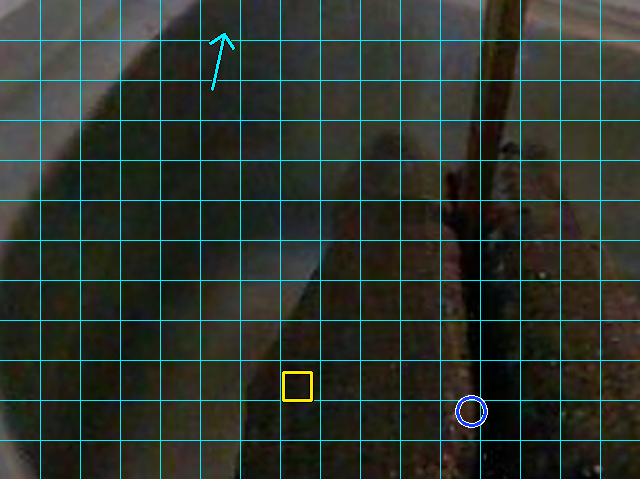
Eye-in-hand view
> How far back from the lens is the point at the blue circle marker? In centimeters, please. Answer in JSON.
{"answer_cm": 6.2}
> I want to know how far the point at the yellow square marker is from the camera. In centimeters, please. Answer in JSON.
{"answer_cm": 6.5}
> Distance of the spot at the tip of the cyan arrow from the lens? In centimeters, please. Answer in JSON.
{"answer_cm": 34.0}
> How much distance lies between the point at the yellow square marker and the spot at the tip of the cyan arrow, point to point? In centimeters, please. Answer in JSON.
{"answer_cm": 29.1}
